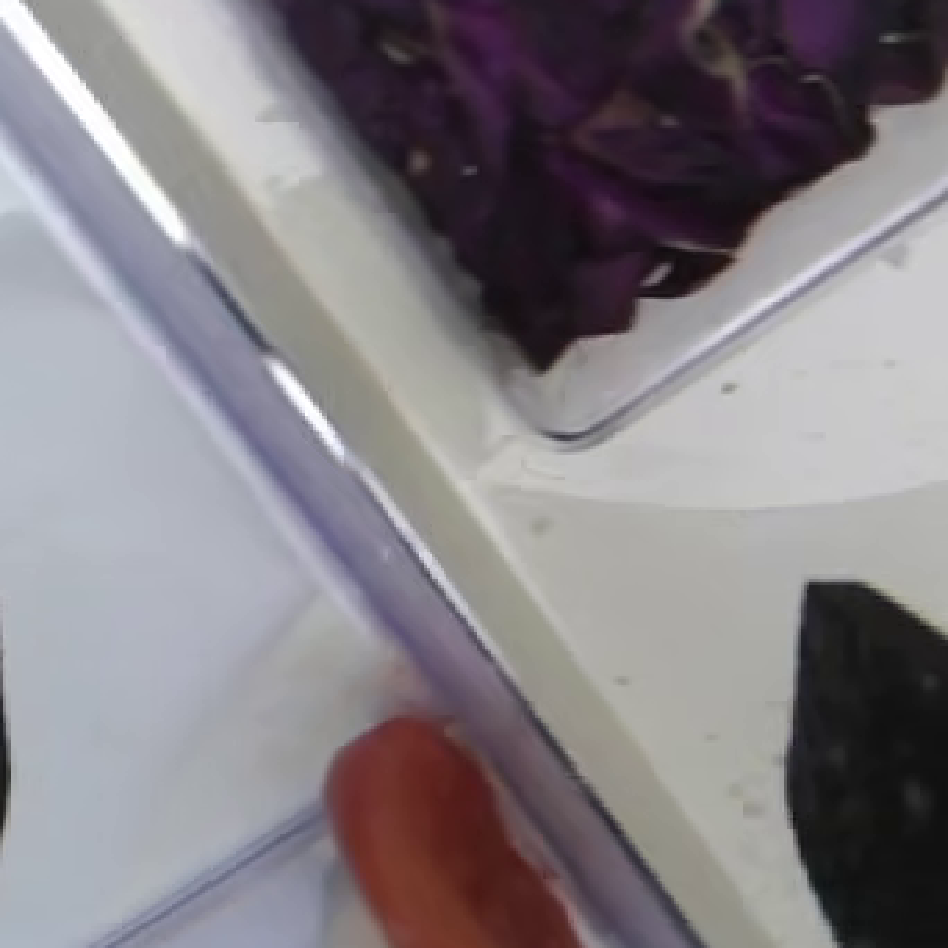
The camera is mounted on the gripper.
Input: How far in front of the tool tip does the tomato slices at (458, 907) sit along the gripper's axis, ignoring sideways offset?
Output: About 6.7 centimeters
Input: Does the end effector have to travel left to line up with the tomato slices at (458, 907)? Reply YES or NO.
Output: NO
